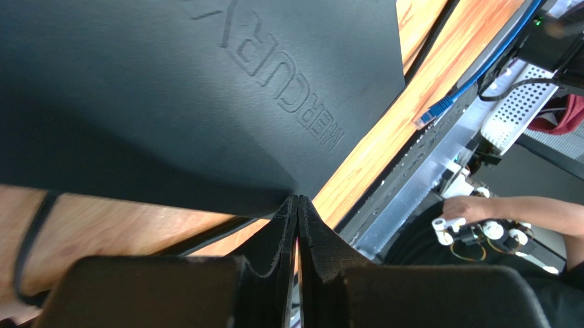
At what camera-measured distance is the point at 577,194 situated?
3274 millimetres

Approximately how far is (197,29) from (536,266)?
97.3cm

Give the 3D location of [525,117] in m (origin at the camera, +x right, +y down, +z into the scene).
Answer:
(0.562, -0.111, 0.724)

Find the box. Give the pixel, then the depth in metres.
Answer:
(168, 83), 0.066 metres

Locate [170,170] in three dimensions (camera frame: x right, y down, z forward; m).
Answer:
(-0.032, 0.002, 0.082)

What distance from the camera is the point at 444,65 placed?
11.36 inches

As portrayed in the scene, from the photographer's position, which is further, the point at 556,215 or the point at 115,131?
the point at 556,215

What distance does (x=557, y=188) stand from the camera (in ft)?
11.116

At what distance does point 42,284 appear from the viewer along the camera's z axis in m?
0.106

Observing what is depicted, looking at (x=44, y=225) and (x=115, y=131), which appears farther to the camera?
(x=44, y=225)

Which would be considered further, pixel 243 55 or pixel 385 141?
pixel 385 141

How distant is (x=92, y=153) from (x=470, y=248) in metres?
0.936

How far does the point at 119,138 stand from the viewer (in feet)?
0.215

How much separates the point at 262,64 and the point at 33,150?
0.053 metres

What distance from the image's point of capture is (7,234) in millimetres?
87

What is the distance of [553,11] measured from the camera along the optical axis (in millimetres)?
447

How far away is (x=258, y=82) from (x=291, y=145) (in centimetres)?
3.7

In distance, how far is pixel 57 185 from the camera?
0.062 meters
